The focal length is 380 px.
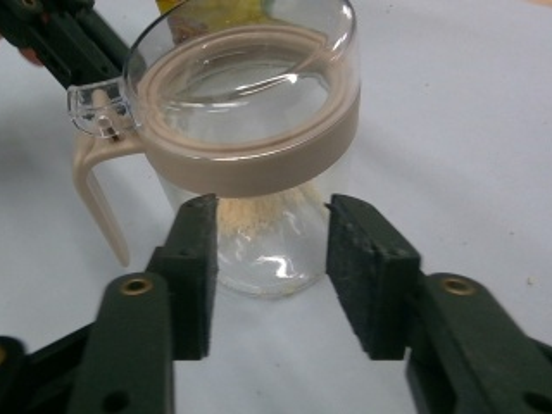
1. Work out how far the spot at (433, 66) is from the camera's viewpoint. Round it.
~11 inches
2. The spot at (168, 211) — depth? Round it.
~8 inches
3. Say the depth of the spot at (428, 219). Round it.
~8 inches
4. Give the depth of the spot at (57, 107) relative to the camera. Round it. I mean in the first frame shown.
~11 inches
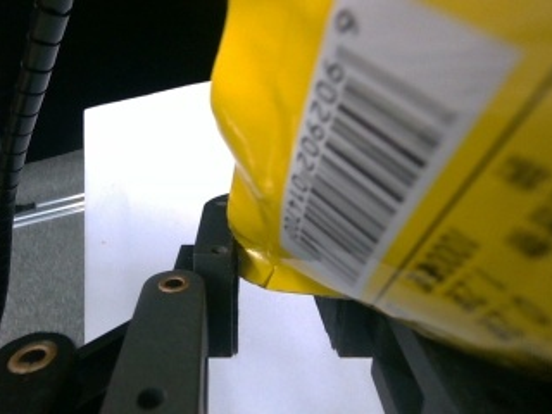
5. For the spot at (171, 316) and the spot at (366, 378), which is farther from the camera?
the spot at (366, 378)
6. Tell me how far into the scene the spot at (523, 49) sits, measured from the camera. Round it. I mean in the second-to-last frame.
~11 inches
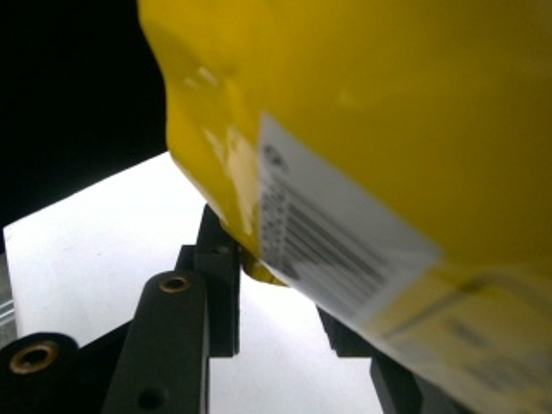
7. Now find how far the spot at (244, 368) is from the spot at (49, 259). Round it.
~7 inches
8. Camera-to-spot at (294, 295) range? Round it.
~10 inches
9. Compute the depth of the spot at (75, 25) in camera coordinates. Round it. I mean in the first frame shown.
~6 inches
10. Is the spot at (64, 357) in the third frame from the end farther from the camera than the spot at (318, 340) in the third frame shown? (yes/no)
no
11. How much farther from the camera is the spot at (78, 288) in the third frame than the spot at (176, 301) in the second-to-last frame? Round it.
8 inches
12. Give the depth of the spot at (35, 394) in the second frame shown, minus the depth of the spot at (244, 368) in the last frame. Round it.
-7 inches
